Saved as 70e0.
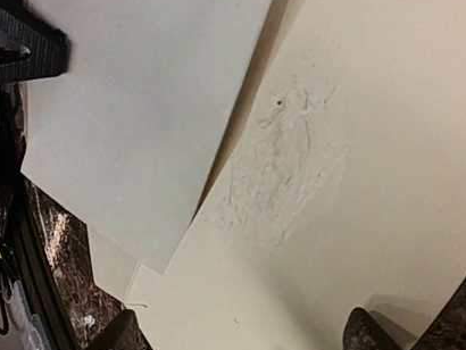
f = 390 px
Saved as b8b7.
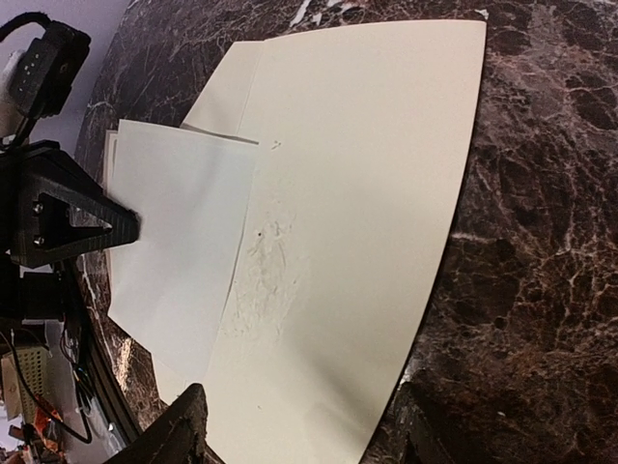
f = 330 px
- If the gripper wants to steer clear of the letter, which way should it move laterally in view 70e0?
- right
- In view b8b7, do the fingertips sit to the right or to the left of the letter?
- right
